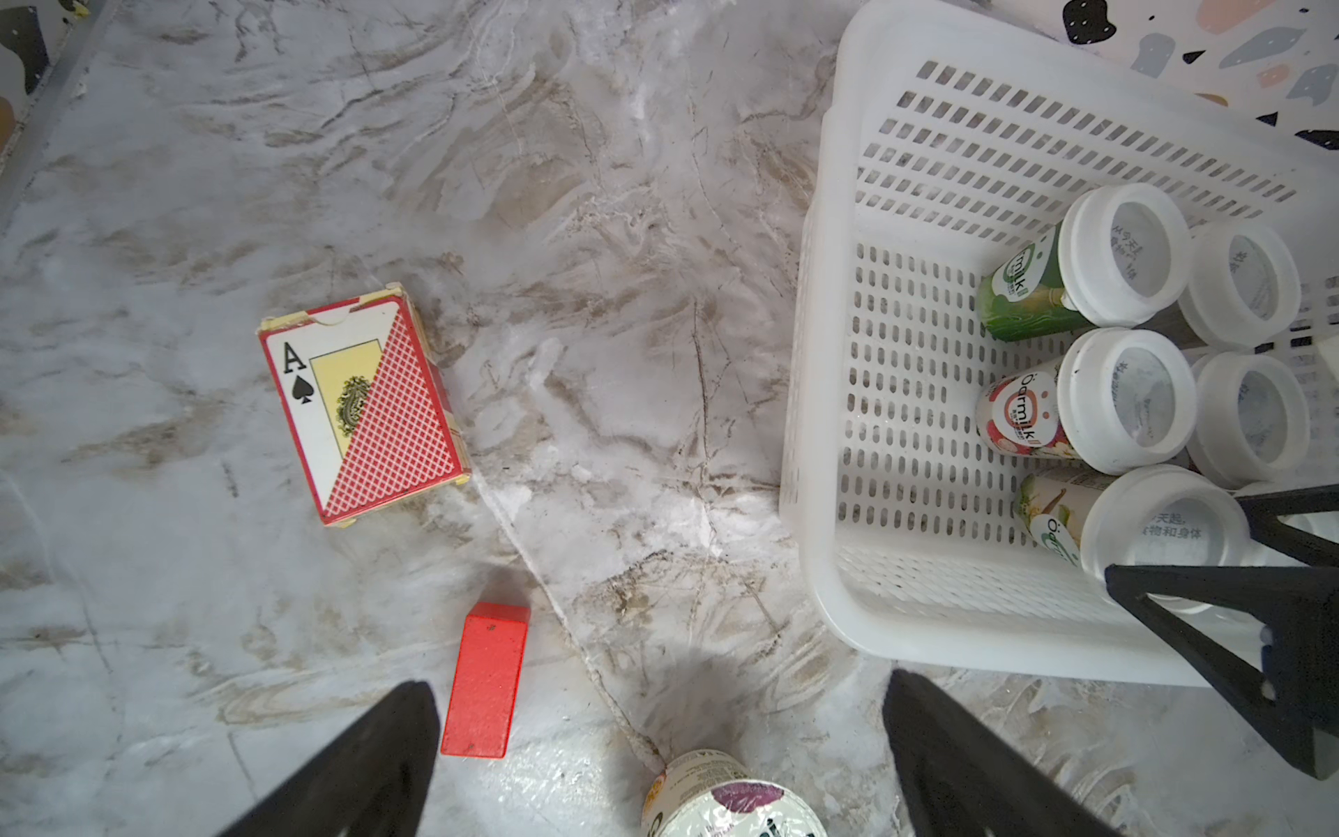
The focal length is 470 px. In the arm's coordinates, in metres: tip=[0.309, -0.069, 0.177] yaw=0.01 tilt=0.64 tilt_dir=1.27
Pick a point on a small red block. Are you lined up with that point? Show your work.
Small red block: pixel (490, 658)
Where the gripper would land if lowered vertically: (593, 579)
Offset right in the image: about -0.047 m
Offset up in the image: about -0.027 m
Image right, in the arm's axes = (cos(yaw), sin(yaw)) = (cos(0.01), sin(0.01)) = (1.000, 0.010)
Image up, in the arm's axes = (-sin(yaw), cos(yaw)) = (-0.010, 1.000)
Move = offset right * image right + offset up * image up = -0.047 * (1.000, 0.010) + (-0.027) * (-0.010, 1.000) = (-0.047, -0.027) m
Target = tip + move = (0.309, -0.069) + (-0.047, -0.027) = (0.262, -0.096) m
Distance to move = sqrt((-0.047)^2 + (-0.027)^2) = 0.054 m
Lined up (within 0.02 m)? 0.054 >= 0.02, so no
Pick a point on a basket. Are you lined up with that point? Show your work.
Basket: pixel (978, 120)
Where the gripper would land if lowered vertically: (593, 579)
Offset right in the image: about 0.181 m
Offset up in the image: about 0.218 m
Image right, in the arm's axes = (cos(yaw), sin(yaw)) = (cos(0.01), sin(0.01)) = (1.000, 0.010)
Image up, in the arm's axes = (-sin(yaw), cos(yaw)) = (-0.010, 1.000)
Move = offset right * image right + offset up * image up = 0.181 * (1.000, 0.010) + 0.218 * (-0.010, 1.000) = (0.179, 0.220) m
Target = tip + move = (0.309, -0.069) + (0.179, 0.220) = (0.488, 0.151) m
Distance to move = sqrt(0.179^2 + 0.220^2) = 0.284 m
Lined up (within 0.02 m)? 0.284 >= 0.02, so no
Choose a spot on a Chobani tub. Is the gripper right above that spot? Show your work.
Chobani tub: pixel (704, 800)
Where the gripper would land if lowered vertically: (593, 579)
Offset right in the image: about 0.044 m
Offset up in the image: about -0.078 m
Image right, in the arm's axes = (cos(yaw), sin(yaw)) = (cos(0.01), sin(0.01)) = (1.000, 0.010)
Image up, in the arm's axes = (-sin(yaw), cos(yaw)) = (-0.010, 1.000)
Move = offset right * image right + offset up * image up = 0.044 * (1.000, 0.010) + (-0.078) * (-0.010, 1.000) = (0.045, -0.078) m
Target = tip + move = (0.309, -0.069) + (0.045, -0.078) = (0.354, -0.147) m
Distance to move = sqrt(0.045^2 + (-0.078)^2) = 0.090 m
Lined up (within 0.02 m)? 0.090 >= 0.02, so no
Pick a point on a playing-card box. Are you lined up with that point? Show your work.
Playing-card box: pixel (374, 428)
Where the gripper would land if lowered vertically: (593, 579)
Offset right in the image: about -0.105 m
Offset up in the image: about 0.071 m
Image right, in the arm's axes = (cos(yaw), sin(yaw)) = (cos(0.01), sin(0.01)) = (1.000, 0.010)
Image up, in the arm's axes = (-sin(yaw), cos(yaw)) = (-0.010, 1.000)
Move = offset right * image right + offset up * image up = -0.105 * (1.000, 0.010) + 0.071 * (-0.010, 1.000) = (-0.106, 0.070) m
Target = tip + move = (0.309, -0.069) + (-0.106, 0.070) = (0.203, 0.001) m
Distance to move = sqrt((-0.106)^2 + 0.070^2) = 0.127 m
Lined up (within 0.02 m)? 0.127 >= 0.02, so no
